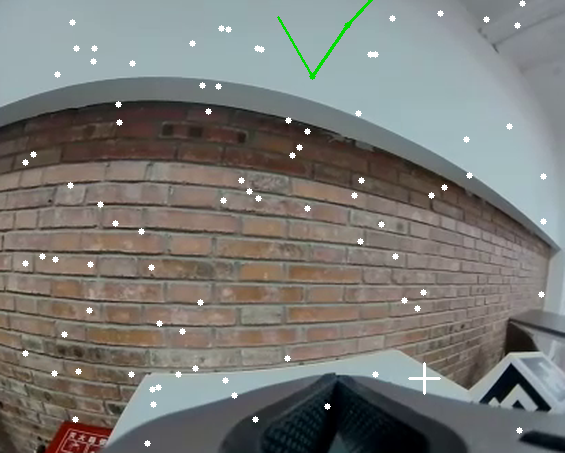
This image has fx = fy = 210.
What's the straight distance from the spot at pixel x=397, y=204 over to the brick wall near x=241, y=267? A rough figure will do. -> About 54 centimeters.
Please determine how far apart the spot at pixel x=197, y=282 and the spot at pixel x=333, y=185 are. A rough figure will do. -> About 45 centimeters.
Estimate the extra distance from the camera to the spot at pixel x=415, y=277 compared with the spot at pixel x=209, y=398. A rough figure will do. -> About 26 centimeters.
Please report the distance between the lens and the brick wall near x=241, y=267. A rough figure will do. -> About 53 centimeters.
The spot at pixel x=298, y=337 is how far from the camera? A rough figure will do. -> About 53 centimeters.
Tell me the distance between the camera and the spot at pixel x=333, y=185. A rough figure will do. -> About 60 centimeters.
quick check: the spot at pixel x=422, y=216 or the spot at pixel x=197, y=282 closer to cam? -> The spot at pixel x=197, y=282.
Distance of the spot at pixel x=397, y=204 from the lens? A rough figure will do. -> About 64 centimeters.
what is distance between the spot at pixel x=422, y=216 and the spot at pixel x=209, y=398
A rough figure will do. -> About 87 centimeters.
